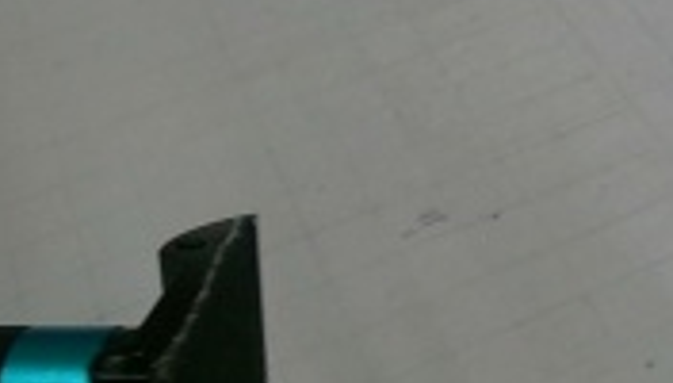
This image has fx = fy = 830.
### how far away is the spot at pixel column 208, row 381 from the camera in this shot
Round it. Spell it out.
Eight centimetres.

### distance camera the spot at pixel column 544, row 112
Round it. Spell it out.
Twenty-nine centimetres.

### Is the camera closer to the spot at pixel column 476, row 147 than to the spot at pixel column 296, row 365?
Nope.

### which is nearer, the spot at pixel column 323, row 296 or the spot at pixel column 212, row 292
The spot at pixel column 212, row 292.

